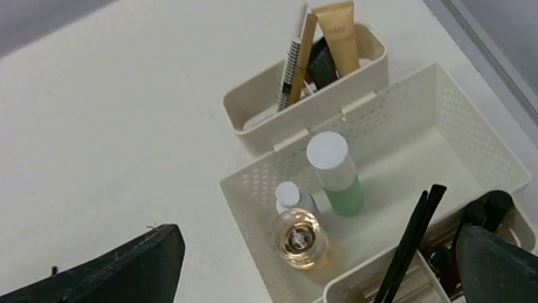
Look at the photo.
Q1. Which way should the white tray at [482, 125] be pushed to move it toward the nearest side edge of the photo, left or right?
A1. right

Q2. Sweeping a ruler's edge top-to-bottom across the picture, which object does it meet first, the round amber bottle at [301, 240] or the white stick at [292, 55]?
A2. the white stick

